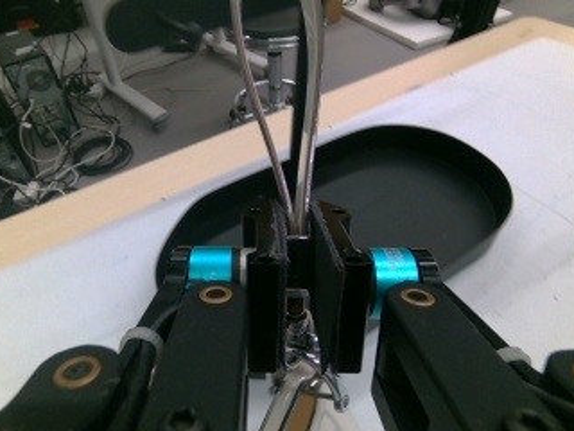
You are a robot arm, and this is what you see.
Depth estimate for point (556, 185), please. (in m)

0.38 m

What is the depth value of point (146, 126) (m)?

1.65 m

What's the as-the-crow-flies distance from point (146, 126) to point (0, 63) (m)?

0.56 m

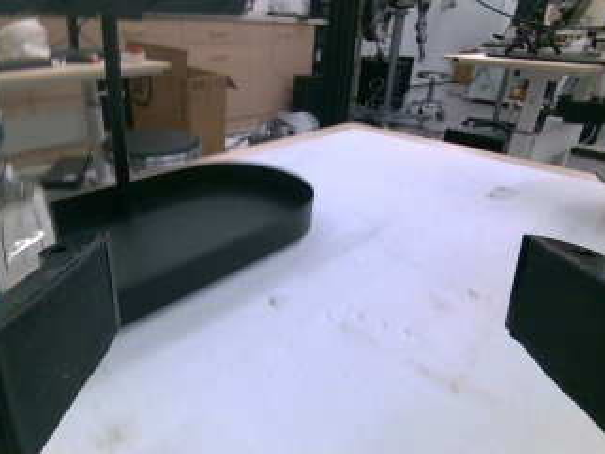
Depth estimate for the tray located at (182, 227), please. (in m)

0.36 m

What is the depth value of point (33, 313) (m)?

0.06 m

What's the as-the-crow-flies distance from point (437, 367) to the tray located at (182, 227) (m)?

0.24 m

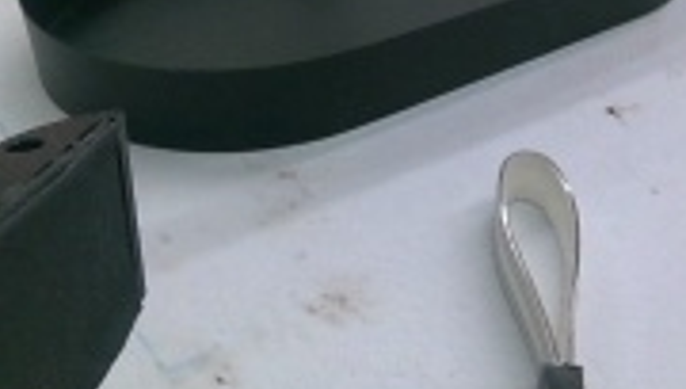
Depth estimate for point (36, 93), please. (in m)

0.30 m

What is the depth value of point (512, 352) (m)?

0.20 m

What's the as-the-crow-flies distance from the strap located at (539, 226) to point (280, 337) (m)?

0.08 m

